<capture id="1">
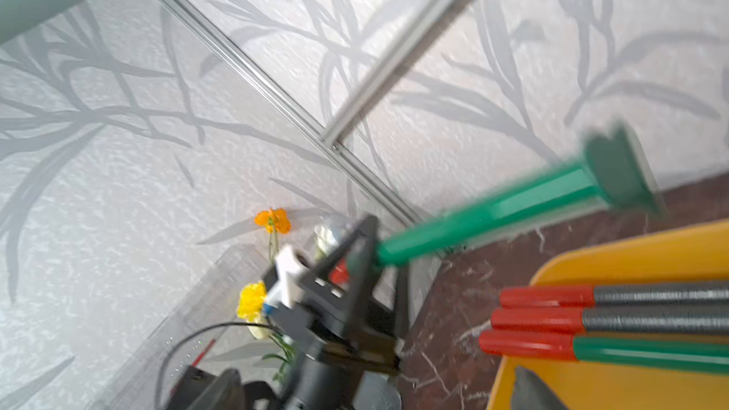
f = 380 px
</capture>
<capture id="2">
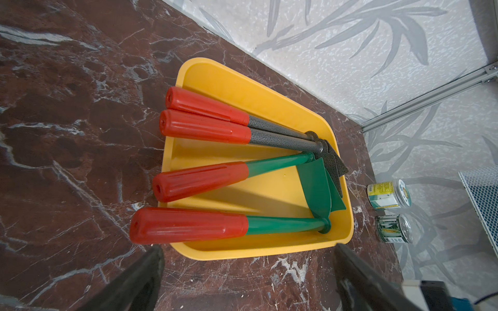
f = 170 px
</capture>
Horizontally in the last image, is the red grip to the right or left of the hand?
left
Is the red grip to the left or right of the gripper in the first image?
right
